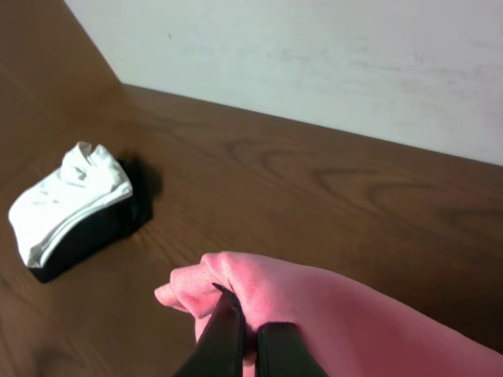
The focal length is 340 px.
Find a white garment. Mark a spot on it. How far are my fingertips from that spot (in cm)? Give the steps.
Where the fingertips would meet: at (249, 311), depth: about 9.5 cm
White garment: at (87, 184), depth: about 60.3 cm
Forward = object depth - fingertip depth = 60.3 - 9.5 = 50.8 cm
Right of the fingertips: about -29.0 cm
Down from the fingertips: about -3.9 cm
Total distance = sqrt(forward^2 + right^2 + down^2) = sqrt(50.8^2 + (-29.0)^2 + (-3.9)^2) = 58.6 cm
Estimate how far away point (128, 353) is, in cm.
47.4
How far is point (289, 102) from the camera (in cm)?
63.0
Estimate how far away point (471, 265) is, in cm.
40.4
